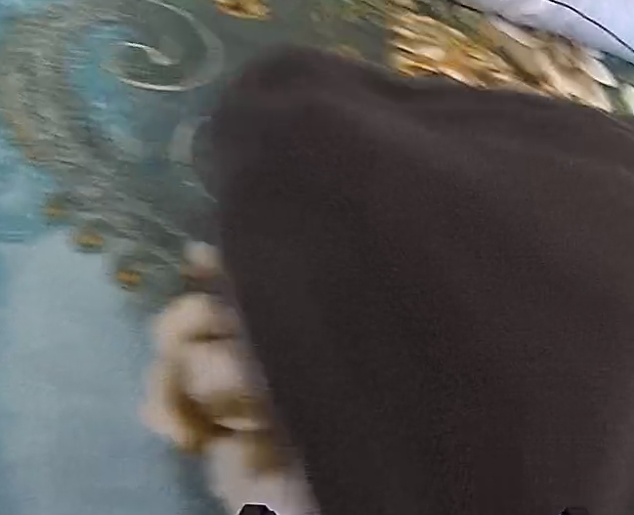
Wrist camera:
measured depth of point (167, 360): 0.30 m
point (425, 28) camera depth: 0.54 m
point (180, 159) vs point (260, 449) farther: Point (180, 159)
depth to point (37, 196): 0.31 m
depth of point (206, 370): 0.30 m
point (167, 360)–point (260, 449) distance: 0.07 m
